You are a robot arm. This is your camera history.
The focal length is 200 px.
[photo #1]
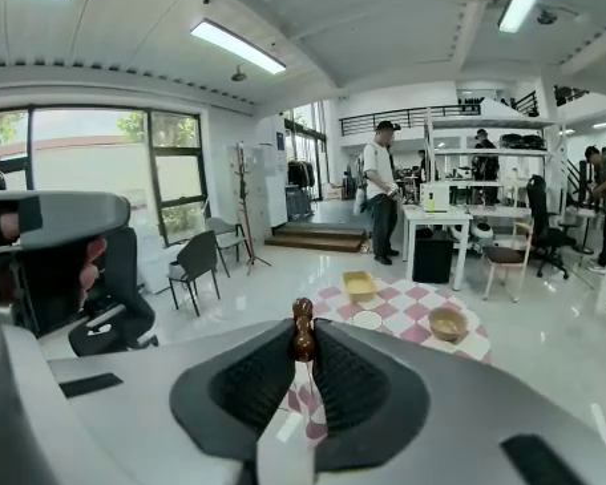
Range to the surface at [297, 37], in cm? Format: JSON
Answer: {"result_cm": 141}
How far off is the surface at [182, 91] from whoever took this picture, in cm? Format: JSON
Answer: {"result_cm": 222}
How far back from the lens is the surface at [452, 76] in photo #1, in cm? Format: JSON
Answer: {"result_cm": 198}
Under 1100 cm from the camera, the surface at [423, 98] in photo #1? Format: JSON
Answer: {"result": true}
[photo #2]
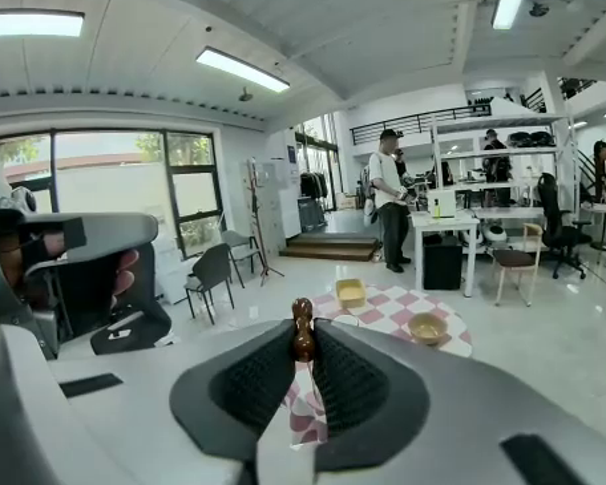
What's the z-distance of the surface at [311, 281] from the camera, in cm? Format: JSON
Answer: {"result_cm": 271}
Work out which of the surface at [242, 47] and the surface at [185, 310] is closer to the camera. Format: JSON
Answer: {"result": "surface at [242, 47]"}
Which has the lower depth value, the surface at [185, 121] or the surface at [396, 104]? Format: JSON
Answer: {"result": "surface at [185, 121]"}
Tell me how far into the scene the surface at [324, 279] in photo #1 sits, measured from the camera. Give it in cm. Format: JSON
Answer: {"result_cm": 238}
